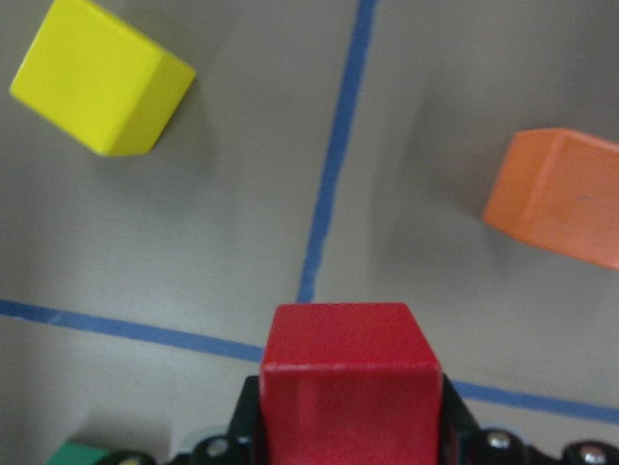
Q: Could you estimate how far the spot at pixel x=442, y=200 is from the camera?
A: Its depth is about 9.4in.
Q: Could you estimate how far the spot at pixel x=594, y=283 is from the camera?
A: Its depth is about 9.6in.
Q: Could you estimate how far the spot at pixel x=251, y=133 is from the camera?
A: Its depth is about 9.3in.
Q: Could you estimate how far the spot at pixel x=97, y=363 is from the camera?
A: Its depth is about 10.5in.
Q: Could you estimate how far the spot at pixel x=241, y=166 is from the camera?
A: Its depth is about 9.4in.
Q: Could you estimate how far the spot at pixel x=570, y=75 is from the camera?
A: Its depth is about 8.8in.
